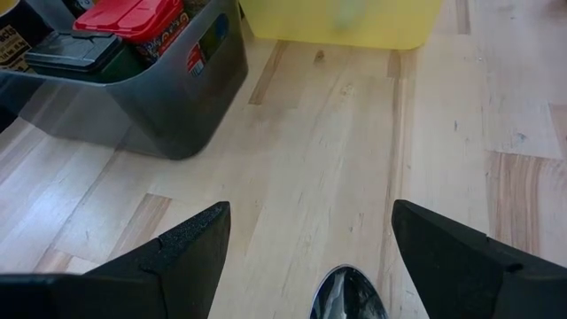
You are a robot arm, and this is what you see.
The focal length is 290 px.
- Along the direction of approach, how far does the red-lidded container located at <148, 21> lie ahead of the tips? Answer in inches. Roughly is fine. Answer in JSON.
- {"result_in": 4}
- What lateral offset separates the red-lidded container located at <148, 21> from the gripper's fingertips? Answer in inches. Roughly is fine. Answer in JSON. Positive means right.
- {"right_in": -4}
- In the gripper's own coordinates, how far up or down is the red-lidded container located at <148, 21> from its approach axis? Answer in inches. Roughly is fine. Answer in JSON. Use signs: + is up.
- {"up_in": 3}
